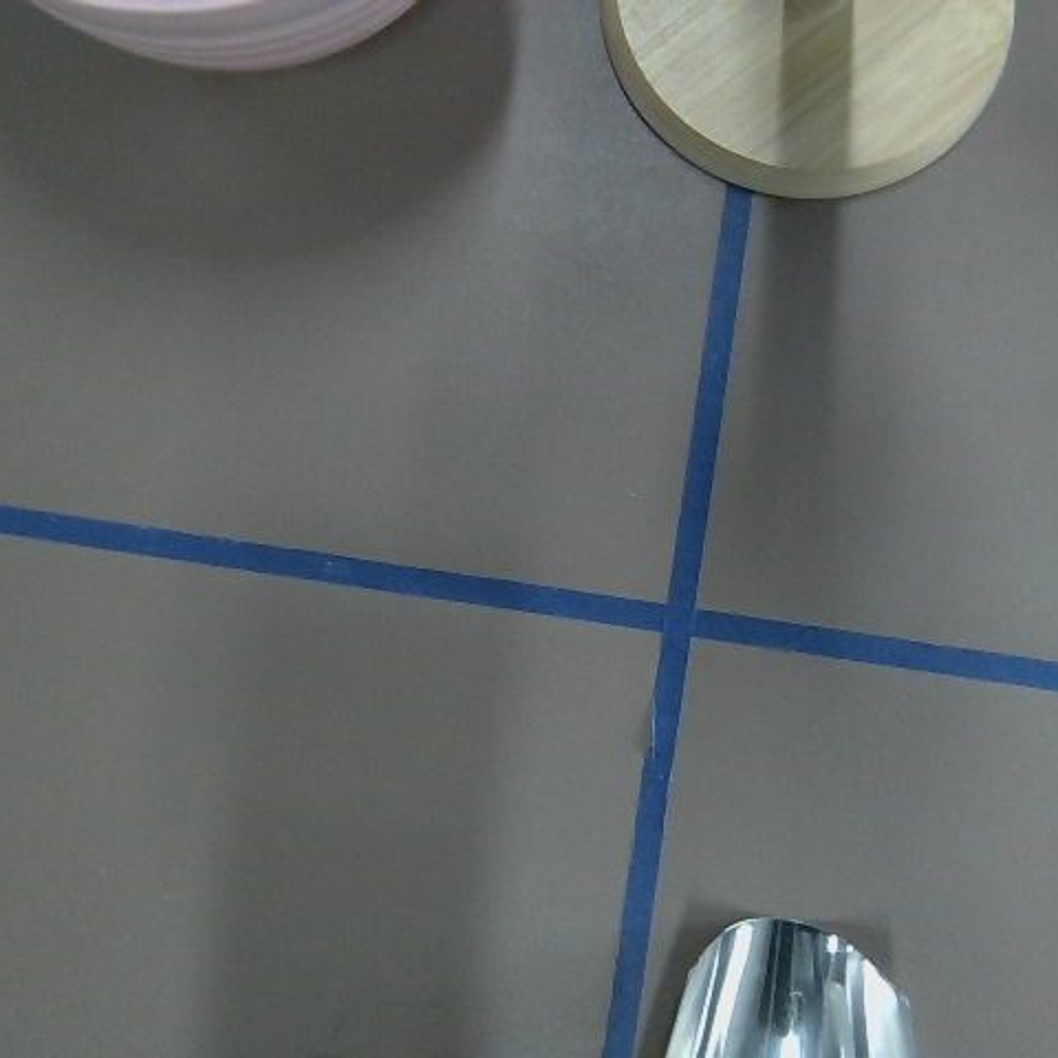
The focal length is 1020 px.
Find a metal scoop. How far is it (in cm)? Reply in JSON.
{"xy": [779, 990], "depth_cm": 33.3}
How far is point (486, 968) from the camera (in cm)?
34.4
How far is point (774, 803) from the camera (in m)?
0.351
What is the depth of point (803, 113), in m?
0.368
